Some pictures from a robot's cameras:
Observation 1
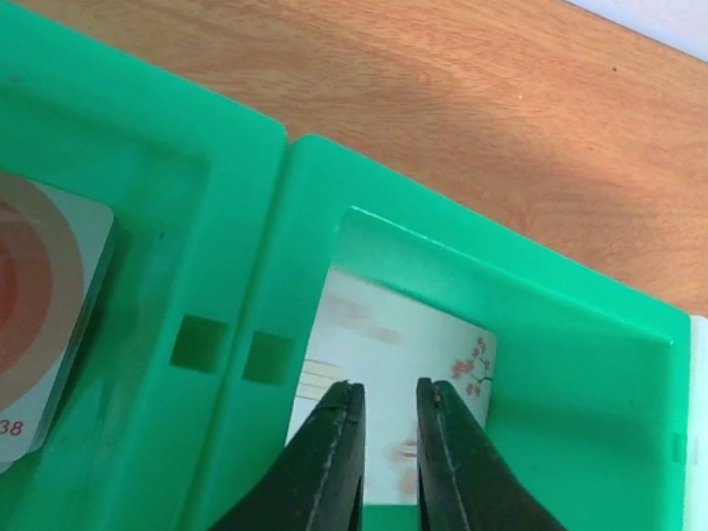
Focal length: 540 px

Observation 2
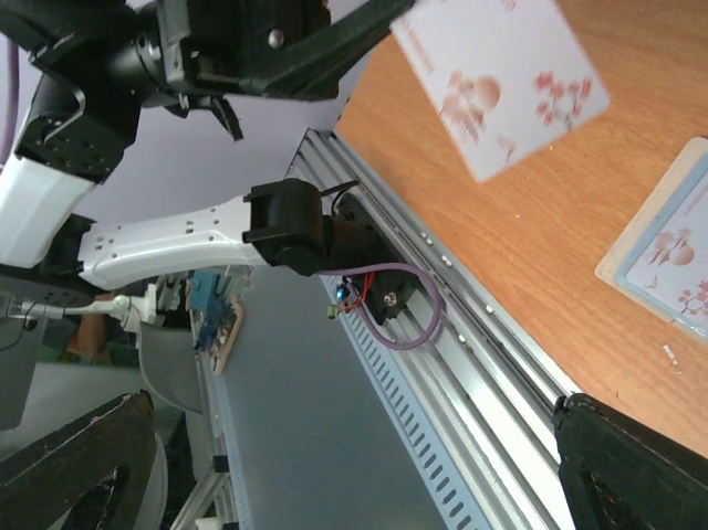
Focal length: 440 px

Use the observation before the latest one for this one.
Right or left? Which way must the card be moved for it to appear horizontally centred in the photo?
right

